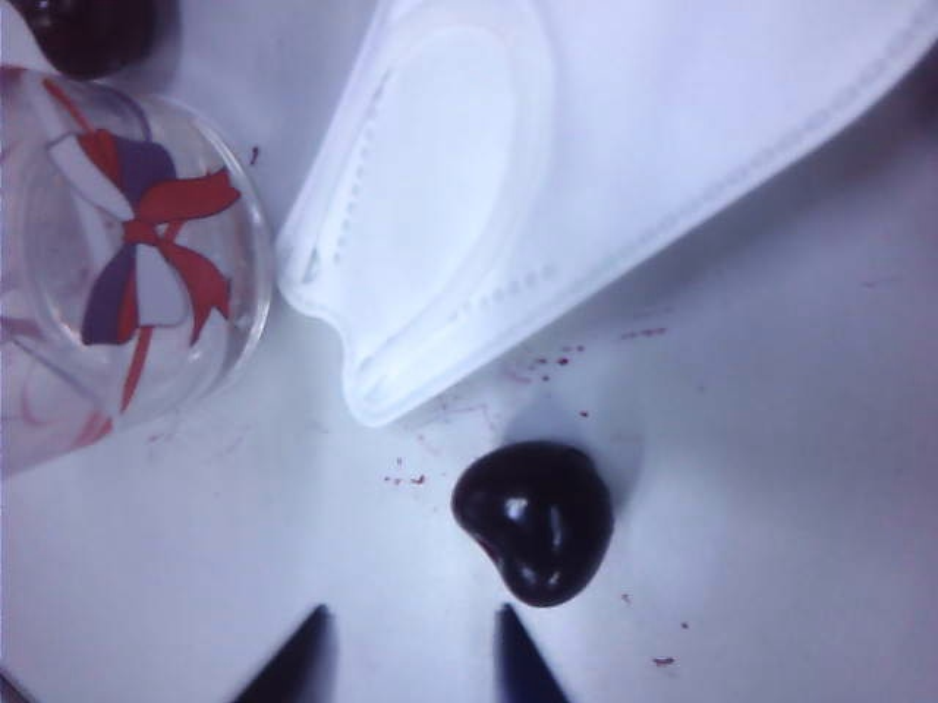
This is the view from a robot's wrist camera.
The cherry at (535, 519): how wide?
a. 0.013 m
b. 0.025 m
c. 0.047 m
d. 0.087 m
b
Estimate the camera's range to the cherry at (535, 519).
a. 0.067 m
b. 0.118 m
b
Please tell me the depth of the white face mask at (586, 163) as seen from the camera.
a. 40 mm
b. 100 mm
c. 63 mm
b
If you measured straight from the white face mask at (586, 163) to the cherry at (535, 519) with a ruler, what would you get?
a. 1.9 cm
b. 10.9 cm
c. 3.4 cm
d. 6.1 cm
d
